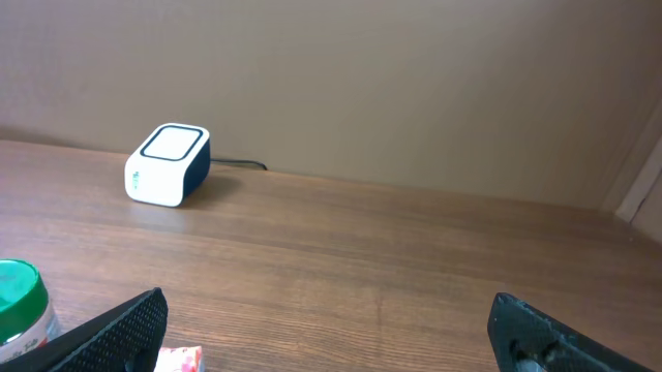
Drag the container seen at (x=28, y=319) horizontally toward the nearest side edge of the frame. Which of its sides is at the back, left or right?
Right
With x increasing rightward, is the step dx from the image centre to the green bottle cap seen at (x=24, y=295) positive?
No
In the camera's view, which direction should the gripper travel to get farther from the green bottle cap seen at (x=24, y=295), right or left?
Right
